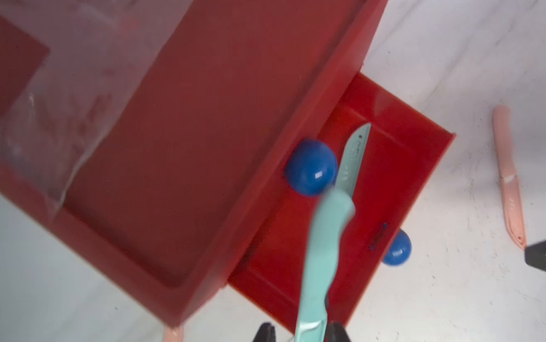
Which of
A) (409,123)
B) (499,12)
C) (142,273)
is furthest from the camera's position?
(499,12)

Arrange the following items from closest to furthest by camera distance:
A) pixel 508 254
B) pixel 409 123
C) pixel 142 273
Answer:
pixel 142 273 < pixel 409 123 < pixel 508 254

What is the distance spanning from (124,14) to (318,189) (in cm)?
12.3

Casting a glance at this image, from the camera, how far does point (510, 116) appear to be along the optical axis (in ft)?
1.082

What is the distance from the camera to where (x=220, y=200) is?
0.417 ft

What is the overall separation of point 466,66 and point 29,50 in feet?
1.411

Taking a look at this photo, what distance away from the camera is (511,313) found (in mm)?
291

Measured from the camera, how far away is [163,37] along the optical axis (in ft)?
0.454

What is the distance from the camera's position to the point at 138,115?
5.29 inches

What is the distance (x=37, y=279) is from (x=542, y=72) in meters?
0.684

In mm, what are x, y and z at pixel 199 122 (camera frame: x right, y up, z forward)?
(-33, 20, 133)

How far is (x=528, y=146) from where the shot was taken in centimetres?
32.1

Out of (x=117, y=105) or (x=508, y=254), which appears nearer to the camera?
(x=117, y=105)

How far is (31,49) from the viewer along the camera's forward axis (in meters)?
0.142

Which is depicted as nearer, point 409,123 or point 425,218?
point 409,123

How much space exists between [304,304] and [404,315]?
272mm

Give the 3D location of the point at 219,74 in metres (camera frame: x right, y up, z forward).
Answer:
(-0.024, 0.042, 0.135)

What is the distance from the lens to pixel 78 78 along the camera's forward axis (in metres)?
0.138

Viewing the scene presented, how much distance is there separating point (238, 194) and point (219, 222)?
0.56 inches

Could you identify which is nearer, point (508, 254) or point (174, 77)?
point (174, 77)

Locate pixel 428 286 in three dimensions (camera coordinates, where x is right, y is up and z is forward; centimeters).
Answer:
(18.6, -12.9, 30.8)

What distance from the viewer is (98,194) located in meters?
0.131

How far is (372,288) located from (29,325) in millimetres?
404
